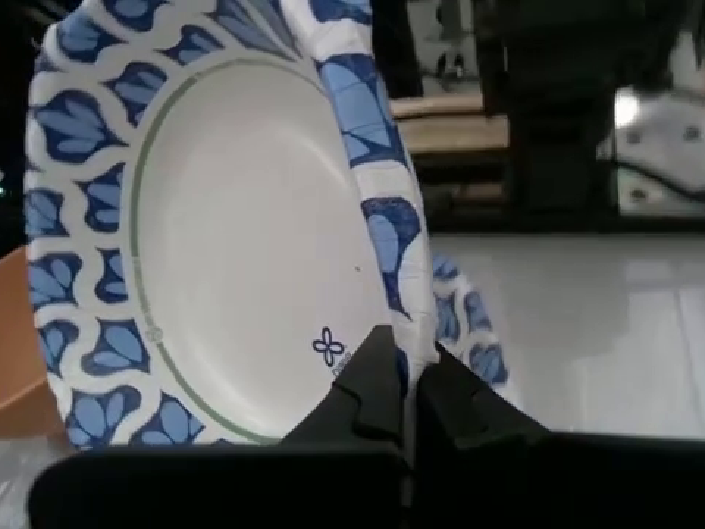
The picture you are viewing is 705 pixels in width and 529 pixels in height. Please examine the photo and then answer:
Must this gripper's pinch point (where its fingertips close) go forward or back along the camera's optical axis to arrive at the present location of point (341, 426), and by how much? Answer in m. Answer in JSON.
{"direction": "back", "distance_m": 0.047}

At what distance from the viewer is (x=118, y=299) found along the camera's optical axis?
16.8 cm

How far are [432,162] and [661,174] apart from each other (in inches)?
5.72

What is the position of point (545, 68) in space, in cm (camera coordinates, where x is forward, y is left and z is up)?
(23.6, -9.5, 9.7)

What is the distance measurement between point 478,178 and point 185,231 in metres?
0.221

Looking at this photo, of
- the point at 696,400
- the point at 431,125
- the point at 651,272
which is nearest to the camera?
the point at 696,400

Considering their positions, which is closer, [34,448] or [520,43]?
[520,43]

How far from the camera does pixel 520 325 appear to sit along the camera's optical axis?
0.855 feet

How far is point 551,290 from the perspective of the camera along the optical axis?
268mm

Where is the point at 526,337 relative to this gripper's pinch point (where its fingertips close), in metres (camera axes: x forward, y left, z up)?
(0.146, -0.084, -0.020)

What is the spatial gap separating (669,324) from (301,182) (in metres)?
0.201

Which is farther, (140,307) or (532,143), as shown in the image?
(532,143)

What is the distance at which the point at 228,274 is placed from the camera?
164 mm

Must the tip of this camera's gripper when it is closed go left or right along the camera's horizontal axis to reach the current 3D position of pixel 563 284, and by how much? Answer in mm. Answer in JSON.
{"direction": "right", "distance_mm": 110}

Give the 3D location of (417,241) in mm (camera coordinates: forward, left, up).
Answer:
(81, -11, 4)

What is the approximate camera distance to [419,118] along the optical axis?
1.394 feet

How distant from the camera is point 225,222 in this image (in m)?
0.163

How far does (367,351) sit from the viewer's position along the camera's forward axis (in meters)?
0.088

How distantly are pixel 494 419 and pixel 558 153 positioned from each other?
0.246 meters

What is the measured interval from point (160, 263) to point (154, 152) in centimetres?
4.0

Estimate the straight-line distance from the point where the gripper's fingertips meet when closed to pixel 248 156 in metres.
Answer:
0.084

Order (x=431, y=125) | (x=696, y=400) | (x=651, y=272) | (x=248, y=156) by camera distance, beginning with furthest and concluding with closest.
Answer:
(x=431, y=125)
(x=651, y=272)
(x=696, y=400)
(x=248, y=156)

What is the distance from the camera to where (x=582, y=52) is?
23.0cm

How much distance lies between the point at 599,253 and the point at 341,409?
0.828ft

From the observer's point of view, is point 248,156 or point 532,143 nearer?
point 248,156

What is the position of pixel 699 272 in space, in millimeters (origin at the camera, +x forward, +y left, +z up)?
(246, -180, -4)

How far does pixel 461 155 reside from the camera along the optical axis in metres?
0.348
